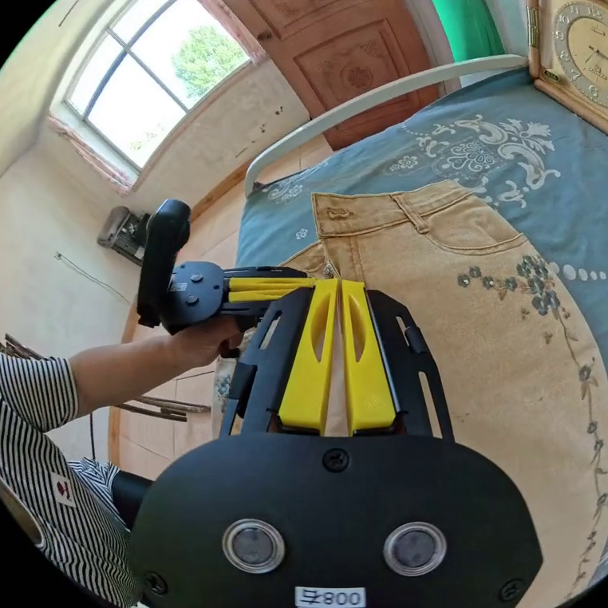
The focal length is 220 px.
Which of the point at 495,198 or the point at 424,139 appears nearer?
the point at 495,198

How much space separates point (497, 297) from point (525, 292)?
0.036 metres

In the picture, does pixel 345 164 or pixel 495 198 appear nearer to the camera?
pixel 495 198

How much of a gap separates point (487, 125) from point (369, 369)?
56.1 cm

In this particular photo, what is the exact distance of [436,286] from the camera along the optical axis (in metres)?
0.229

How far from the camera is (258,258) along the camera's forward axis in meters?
0.484

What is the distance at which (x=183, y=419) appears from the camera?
1.389 metres

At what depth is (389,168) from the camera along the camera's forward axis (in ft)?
1.248

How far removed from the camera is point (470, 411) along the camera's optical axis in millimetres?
167

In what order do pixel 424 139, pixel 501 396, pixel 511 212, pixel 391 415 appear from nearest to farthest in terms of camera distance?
pixel 391 415, pixel 501 396, pixel 511 212, pixel 424 139

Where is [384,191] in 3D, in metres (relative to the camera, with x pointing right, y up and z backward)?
(0.146, 0.210, -0.365)

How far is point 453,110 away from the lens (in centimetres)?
33.3

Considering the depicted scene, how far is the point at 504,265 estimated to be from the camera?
0.191 meters

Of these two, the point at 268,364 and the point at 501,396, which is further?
the point at 501,396

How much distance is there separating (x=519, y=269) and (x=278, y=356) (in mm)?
280

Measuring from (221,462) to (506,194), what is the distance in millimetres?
420

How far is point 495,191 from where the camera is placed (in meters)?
0.234

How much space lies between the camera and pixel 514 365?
154 millimetres

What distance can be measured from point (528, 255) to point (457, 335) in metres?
0.143

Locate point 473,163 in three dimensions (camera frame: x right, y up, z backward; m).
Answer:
(0.290, 0.245, -0.270)

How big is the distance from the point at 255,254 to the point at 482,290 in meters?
0.440

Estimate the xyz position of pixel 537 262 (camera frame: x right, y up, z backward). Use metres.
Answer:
(0.274, 0.046, -0.169)

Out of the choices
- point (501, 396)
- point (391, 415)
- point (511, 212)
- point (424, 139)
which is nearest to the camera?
point (391, 415)
